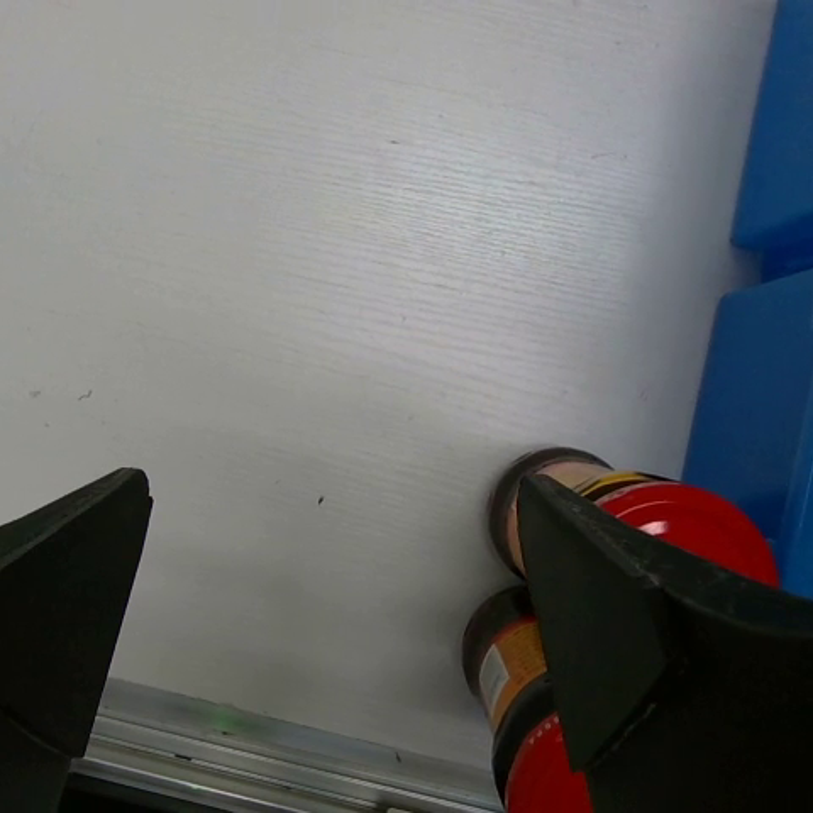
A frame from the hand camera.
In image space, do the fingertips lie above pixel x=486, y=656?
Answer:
Yes.
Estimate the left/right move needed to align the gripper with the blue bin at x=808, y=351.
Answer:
Looks like 16.5 centimeters right.
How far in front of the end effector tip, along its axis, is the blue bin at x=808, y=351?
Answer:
About 8.3 centimeters along the axis.
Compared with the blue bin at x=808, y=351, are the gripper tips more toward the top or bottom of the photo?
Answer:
The gripper tips are closer to the bottom edge than the blue bin at x=808, y=351.
